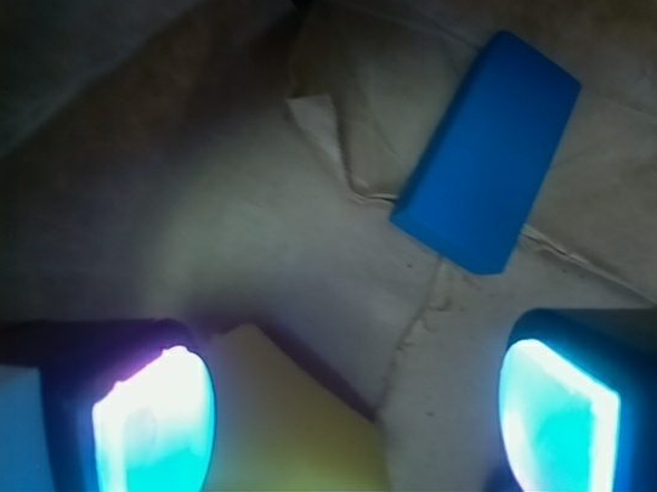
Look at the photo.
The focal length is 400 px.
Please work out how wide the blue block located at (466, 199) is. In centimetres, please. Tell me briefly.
The breadth of the blue block located at (466, 199) is about 3.0 cm.
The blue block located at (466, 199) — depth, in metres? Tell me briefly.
The depth of the blue block located at (466, 199) is 0.100 m.
